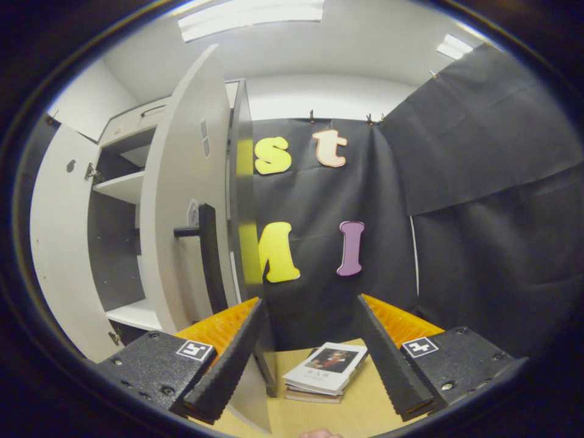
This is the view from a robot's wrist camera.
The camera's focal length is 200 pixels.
Out of the point at (383,232) and the point at (432,221), closest to the camera is the point at (432,221).
The distance from the camera to the point at (295,207) comes out to 900 mm.
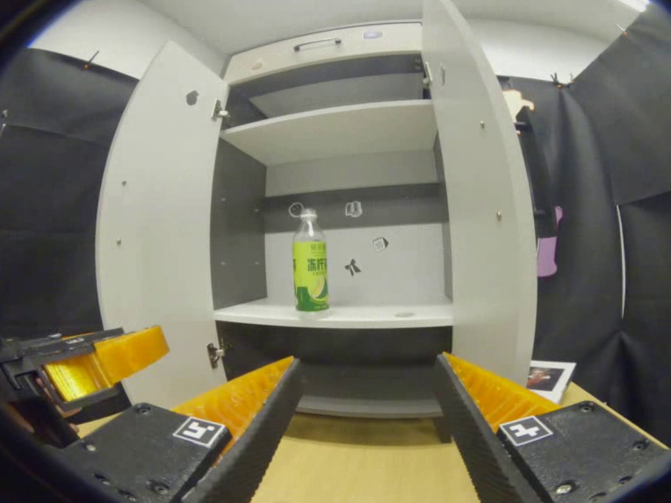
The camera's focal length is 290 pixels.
Out of the point at (271,144) and the point at (384,464), closest to the camera is the point at (384,464).
The distance from the camera to the point at (541,393) comes out to 390 mm.
